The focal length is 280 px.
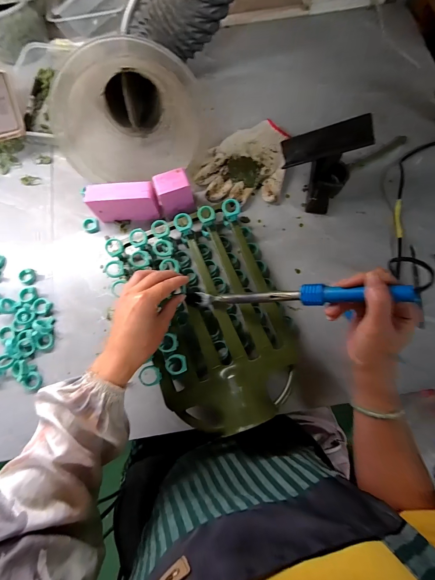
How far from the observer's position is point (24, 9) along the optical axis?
1.787ft

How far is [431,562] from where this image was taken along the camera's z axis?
210 millimetres

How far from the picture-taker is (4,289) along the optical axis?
492 mm

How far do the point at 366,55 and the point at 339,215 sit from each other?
0.40 metres

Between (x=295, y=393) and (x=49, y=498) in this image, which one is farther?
(x=295, y=393)

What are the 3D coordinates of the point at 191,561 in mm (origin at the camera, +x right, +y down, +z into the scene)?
(-21, 213, 221)

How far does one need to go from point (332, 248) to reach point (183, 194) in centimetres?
28.0

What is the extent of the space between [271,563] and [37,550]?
0.21m

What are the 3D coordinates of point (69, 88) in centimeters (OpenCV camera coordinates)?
(-19.1, -26.0, 36.4)

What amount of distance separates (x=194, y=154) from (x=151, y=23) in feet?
0.82

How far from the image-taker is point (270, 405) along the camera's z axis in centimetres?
37.5

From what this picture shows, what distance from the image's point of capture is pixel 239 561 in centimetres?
21.3

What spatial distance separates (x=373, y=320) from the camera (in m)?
0.28

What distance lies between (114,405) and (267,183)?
43.1cm

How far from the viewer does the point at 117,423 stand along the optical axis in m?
0.33

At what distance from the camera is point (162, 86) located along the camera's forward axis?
45.2 centimetres

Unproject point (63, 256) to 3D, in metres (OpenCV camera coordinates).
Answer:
(-0.270, -0.059, 0.496)

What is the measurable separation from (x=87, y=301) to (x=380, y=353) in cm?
43.5

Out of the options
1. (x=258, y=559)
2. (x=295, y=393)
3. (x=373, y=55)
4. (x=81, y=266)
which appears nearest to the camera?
(x=258, y=559)

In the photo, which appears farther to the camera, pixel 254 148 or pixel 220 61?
pixel 220 61

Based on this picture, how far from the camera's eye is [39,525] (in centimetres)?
26.6

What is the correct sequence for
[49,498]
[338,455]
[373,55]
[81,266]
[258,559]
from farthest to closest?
[373,55] → [338,455] → [81,266] → [49,498] → [258,559]

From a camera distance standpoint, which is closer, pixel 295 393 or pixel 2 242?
pixel 295 393
